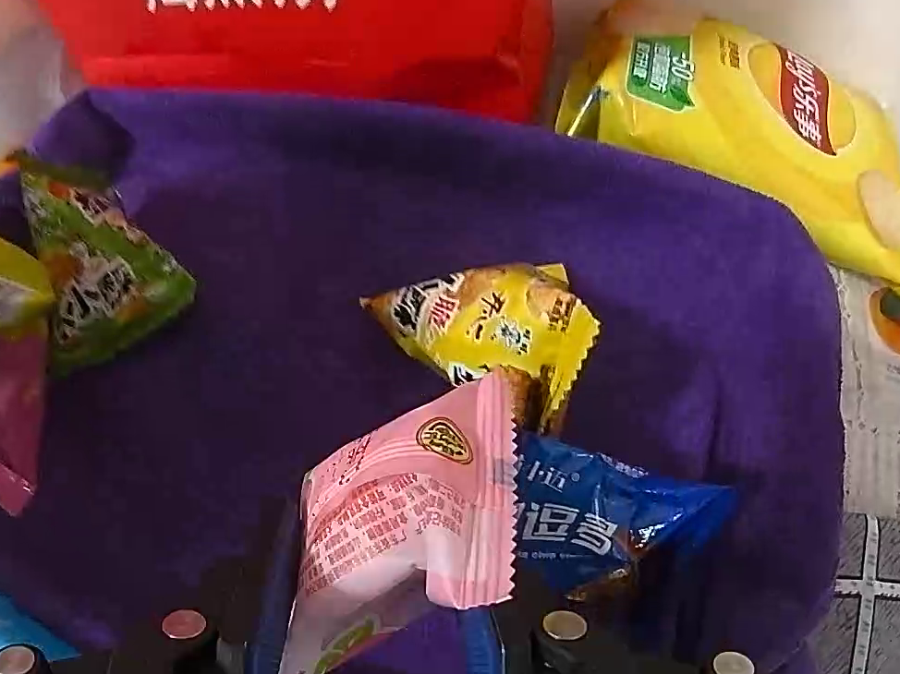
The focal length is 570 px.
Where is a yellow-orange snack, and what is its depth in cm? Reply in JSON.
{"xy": [493, 317], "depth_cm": 13.4}
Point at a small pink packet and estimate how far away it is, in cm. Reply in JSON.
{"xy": [411, 509], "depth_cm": 9.2}
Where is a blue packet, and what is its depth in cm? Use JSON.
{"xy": [591, 512], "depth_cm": 12.3}
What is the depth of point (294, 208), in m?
0.22
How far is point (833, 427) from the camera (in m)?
0.13
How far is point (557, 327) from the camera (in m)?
0.12
